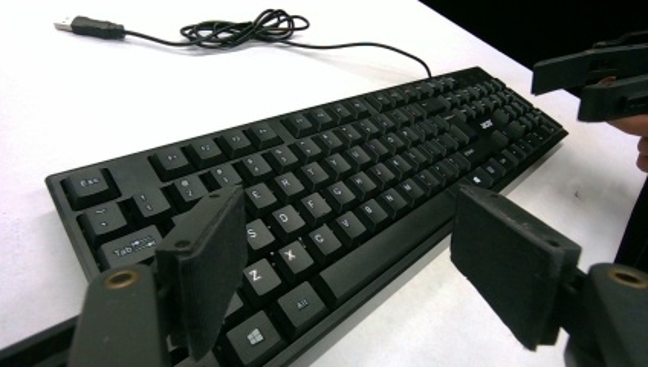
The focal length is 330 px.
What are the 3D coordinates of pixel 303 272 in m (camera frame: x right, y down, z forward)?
(-0.010, 0.042, 0.155)

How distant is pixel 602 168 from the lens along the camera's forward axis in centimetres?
36.1

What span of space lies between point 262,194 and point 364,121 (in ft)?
0.354

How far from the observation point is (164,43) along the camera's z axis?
27.3cm

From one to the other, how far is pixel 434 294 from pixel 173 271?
0.161 metres

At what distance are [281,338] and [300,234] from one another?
52mm

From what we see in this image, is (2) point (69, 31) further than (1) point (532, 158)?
No

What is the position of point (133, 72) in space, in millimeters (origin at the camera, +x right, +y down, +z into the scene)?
(-142, -83, 245)

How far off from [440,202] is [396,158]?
0.137 ft

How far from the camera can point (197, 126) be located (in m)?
0.226

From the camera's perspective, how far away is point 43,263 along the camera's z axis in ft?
0.470

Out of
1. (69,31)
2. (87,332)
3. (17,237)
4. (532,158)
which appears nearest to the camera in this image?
(87,332)

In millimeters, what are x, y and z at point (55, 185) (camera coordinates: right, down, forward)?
(-121, 1, 149)

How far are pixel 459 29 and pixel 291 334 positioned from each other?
57.4 centimetres

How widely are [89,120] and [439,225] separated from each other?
0.740 ft

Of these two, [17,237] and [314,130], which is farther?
[314,130]

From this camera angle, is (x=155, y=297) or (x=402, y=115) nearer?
(x=155, y=297)

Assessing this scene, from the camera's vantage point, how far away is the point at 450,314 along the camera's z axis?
0.603ft

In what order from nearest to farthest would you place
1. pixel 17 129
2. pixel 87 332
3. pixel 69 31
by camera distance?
pixel 87 332, pixel 17 129, pixel 69 31

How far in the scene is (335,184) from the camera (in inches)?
7.67

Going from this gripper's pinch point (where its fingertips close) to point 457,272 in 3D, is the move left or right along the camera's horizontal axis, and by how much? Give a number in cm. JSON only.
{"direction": "right", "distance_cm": 7.3}

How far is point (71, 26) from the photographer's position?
0.252 meters

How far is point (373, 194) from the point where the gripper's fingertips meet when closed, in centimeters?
9.4

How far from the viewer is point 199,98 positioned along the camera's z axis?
0.246 m

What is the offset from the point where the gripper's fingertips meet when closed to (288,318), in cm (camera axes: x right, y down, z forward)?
(-2.5, 4.9, 2.6)

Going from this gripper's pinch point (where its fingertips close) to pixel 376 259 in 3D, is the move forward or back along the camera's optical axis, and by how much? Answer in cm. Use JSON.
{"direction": "forward", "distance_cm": 5.9}

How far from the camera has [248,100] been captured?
0.261 meters
